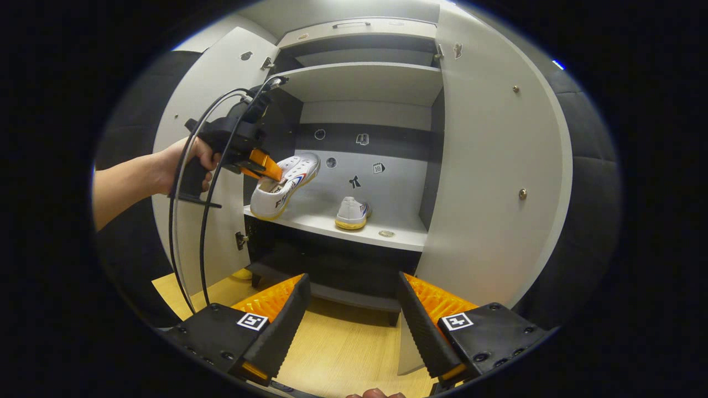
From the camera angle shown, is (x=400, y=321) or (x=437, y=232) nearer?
(x=437, y=232)

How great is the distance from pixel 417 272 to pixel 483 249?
0.759 ft

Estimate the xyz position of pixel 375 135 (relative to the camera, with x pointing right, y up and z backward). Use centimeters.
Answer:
(7.1, 26.5, -56.3)

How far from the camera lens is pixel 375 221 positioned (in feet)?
1.51

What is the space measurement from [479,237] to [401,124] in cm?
52.9

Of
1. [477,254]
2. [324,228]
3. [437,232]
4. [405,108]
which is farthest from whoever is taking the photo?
[405,108]

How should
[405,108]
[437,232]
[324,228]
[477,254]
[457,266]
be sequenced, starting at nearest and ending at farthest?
[477,254], [457,266], [437,232], [324,228], [405,108]

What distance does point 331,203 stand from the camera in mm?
599

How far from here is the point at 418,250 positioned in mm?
334

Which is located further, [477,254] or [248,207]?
[248,207]

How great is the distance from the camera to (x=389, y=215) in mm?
549

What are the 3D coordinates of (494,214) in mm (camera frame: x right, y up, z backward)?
(126, -12, -122)

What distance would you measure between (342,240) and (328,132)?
456mm

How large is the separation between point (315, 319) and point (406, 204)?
1.676 ft

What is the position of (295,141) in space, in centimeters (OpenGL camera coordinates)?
(-22.6, 27.0, -61.4)

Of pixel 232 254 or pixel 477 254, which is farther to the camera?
pixel 232 254

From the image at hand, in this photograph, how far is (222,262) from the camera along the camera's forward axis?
334 millimetres

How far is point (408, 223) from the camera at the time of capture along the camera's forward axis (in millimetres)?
475

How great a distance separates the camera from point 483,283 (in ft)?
0.36

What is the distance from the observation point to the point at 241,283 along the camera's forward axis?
0.46 m

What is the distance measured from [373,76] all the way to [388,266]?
0.66 meters

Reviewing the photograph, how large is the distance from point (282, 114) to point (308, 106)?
0.477ft

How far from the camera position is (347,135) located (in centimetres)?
58.0
